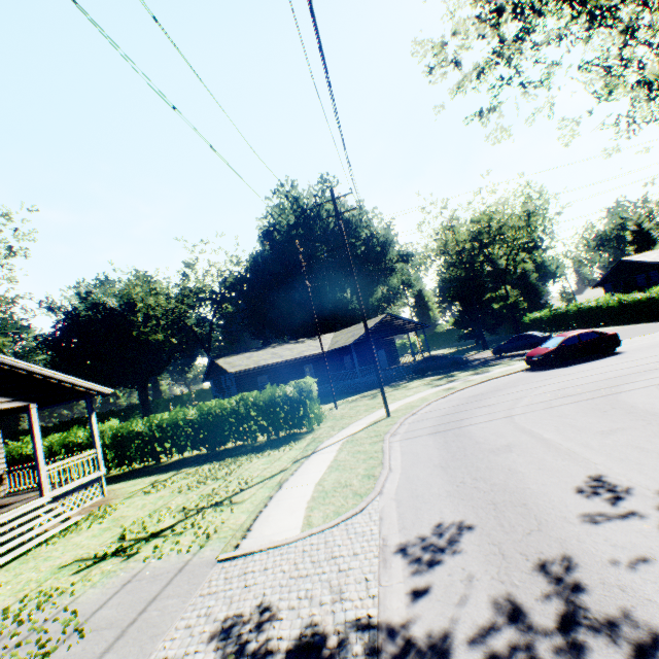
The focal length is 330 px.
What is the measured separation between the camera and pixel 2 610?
22.6ft

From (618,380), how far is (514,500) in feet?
33.7

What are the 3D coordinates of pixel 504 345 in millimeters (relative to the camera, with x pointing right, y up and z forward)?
(15709, -1436, 29656)

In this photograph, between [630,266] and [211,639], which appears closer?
[211,639]

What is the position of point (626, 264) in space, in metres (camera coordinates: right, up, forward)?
(33.10, 7.29, 36.72)

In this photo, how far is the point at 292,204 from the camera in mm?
47156

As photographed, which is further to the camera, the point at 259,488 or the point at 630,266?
the point at 630,266

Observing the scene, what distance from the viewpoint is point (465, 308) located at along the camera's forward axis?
5741cm

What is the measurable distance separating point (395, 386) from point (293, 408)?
12.8 metres

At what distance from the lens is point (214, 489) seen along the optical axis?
454 inches

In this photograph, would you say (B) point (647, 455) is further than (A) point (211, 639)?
Yes

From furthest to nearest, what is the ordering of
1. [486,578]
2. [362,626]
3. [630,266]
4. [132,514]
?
[630,266] > [132,514] > [486,578] > [362,626]

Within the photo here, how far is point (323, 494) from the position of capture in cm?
853

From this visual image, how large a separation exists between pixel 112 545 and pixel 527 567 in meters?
9.90

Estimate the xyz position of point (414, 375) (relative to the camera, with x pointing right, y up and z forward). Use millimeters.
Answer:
(8484, -4576, 32906)

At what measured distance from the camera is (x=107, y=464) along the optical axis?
1877cm

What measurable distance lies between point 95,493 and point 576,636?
57.6ft

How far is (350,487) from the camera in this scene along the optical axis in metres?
8.58

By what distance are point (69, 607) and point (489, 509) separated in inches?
327

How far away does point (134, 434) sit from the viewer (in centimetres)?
1853

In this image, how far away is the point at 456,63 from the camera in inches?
562

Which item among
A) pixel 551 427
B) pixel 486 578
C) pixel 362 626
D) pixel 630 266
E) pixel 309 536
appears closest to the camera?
pixel 362 626

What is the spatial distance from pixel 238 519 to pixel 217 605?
3316 millimetres
